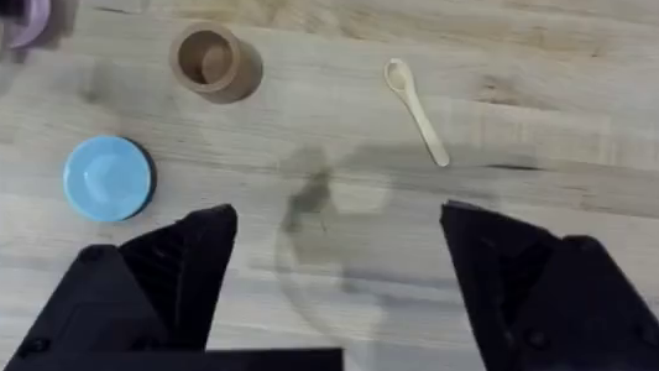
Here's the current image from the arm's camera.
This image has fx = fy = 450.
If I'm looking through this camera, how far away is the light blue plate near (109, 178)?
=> Approximately 0.421 meters
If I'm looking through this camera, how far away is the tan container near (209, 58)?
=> Approximately 0.410 meters
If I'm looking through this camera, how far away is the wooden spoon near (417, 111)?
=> Approximately 0.422 meters
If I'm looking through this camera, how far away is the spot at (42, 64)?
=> Approximately 0.422 meters
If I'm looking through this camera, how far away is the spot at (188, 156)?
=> Approximately 0.426 meters
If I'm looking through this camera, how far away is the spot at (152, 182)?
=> Approximately 0.421 meters
